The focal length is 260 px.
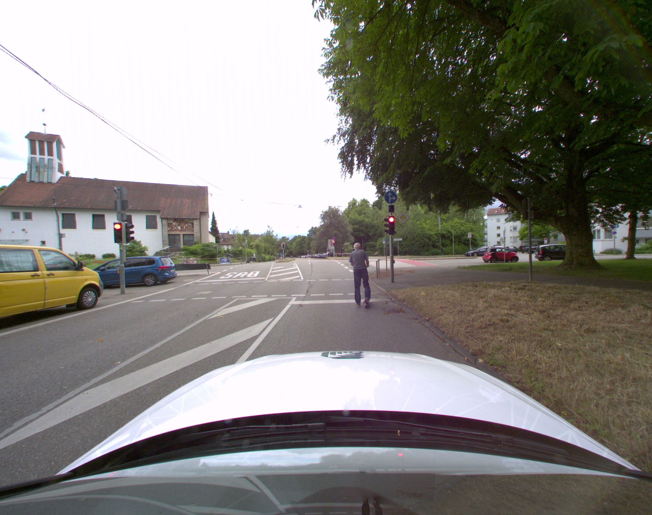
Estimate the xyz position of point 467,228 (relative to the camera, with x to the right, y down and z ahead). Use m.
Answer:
(23.73, -4.70, 41.96)

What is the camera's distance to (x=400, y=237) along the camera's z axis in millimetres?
43428

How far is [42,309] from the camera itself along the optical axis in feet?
23.3

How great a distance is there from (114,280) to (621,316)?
18.6 metres

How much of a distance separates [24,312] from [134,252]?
28.4 meters

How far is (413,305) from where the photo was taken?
6438mm

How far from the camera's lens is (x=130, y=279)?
46.6 ft

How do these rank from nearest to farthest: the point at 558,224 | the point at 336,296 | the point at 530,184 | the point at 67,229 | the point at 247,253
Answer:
the point at 336,296 < the point at 558,224 < the point at 530,184 < the point at 67,229 < the point at 247,253

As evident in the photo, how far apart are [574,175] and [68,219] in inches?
2231

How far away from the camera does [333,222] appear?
5130 cm

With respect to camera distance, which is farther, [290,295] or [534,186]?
[534,186]

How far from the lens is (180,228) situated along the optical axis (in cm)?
4360

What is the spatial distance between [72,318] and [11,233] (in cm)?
4701

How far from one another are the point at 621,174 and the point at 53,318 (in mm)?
21675

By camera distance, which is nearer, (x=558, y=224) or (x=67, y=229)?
(x=558, y=224)

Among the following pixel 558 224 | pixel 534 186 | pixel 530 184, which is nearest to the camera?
pixel 558 224

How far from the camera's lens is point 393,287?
10278 mm

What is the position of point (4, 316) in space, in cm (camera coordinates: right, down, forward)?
(-719, 131, 623)

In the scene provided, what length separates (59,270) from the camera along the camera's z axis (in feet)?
25.2

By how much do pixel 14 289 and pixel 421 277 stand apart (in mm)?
13973

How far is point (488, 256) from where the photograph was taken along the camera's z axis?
24418 millimetres

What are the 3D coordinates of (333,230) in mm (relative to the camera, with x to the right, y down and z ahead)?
(1568, -5326, 51535)

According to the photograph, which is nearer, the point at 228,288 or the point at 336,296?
the point at 336,296
